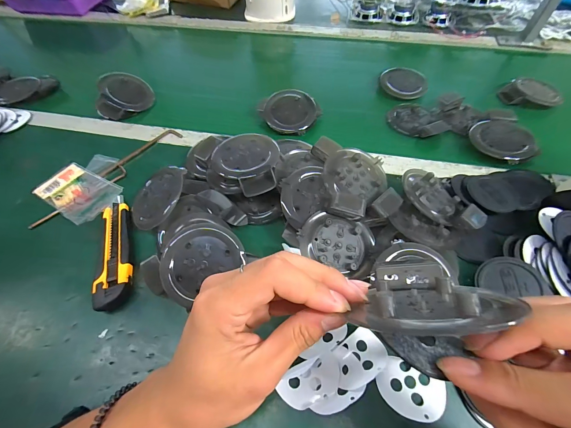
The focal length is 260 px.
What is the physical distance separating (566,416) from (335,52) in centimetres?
87.7

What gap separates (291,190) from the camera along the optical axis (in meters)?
0.322

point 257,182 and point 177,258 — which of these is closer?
point 177,258

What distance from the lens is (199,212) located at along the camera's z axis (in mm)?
323

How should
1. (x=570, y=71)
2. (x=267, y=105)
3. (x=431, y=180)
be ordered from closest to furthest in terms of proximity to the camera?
(x=431, y=180)
(x=267, y=105)
(x=570, y=71)

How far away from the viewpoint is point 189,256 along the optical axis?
0.284 metres

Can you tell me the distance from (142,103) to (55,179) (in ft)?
0.683

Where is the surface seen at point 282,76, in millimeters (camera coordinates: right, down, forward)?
(-9, -428, 820)

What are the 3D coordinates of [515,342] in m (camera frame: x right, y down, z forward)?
(0.104, 0.058, 0.118)

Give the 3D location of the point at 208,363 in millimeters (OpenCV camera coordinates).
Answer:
(-41, 81, 142)

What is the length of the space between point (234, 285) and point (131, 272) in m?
0.224

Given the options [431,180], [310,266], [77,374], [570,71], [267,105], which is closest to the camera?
[310,266]

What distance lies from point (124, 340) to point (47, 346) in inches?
2.95

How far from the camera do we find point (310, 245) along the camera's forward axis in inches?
11.76

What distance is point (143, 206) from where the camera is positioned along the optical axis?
339 mm

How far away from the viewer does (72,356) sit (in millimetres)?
261

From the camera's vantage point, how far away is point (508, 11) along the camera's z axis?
0.647 meters

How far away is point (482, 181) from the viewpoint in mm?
360

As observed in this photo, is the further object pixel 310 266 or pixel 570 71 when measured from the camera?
pixel 570 71

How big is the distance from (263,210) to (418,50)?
2.470 ft

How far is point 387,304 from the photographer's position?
0.130 metres

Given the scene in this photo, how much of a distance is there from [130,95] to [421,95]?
55.3cm

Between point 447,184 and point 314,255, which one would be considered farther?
point 447,184
